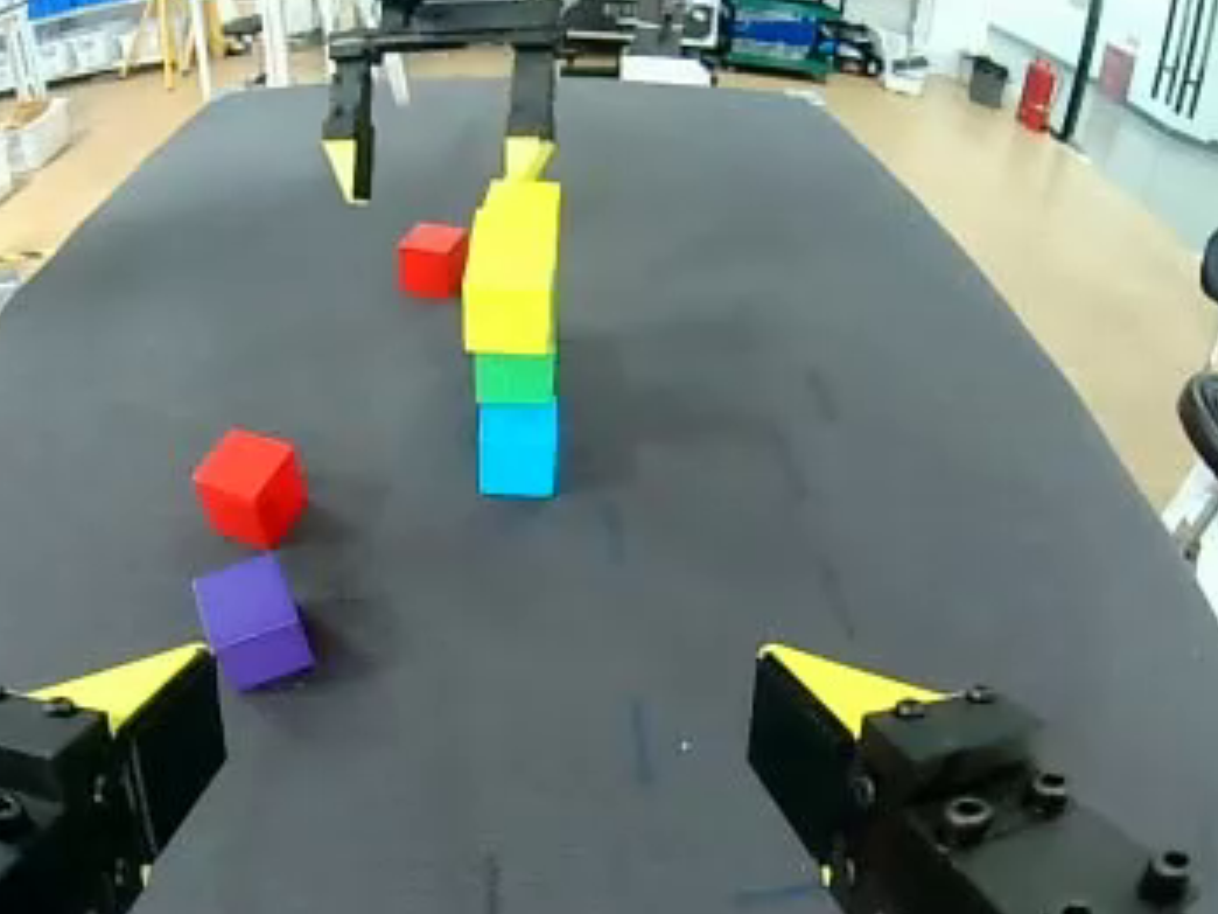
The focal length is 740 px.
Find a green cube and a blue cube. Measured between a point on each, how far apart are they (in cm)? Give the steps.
Green cube: pixel (509, 379), depth: about 27.9 cm
Blue cube: pixel (516, 460), depth: about 28.9 cm
Difference across the image: about 3.1 cm
Depth difference = 28.9 - 27.9 = 1.0 cm
Distance = sqrt(difference across the image^2 + depth difference^2) = sqrt(3.1^2 + 1.0^2) = 3.3 cm
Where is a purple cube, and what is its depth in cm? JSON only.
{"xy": [246, 600], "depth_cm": 21.7}
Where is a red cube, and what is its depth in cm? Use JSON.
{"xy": [253, 478], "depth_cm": 26.0}
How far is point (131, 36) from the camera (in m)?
3.66
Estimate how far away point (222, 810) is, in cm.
19.0
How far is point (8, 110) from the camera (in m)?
3.13
